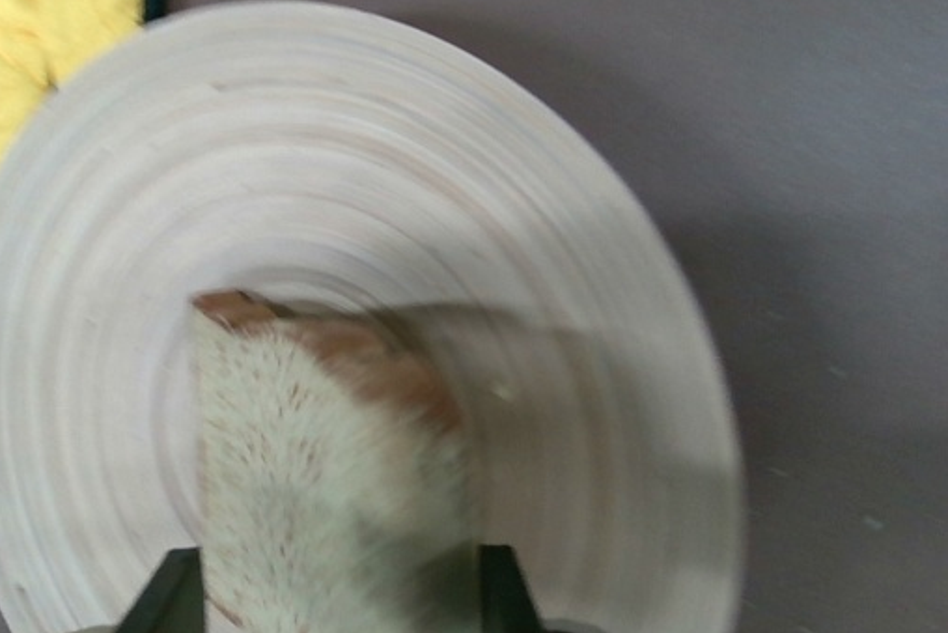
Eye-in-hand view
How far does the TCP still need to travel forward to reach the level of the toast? Around 0.6 centimeters to go.
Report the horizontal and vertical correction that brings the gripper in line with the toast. I'd say 0.1 centimeters left and 1.6 centimeters up.
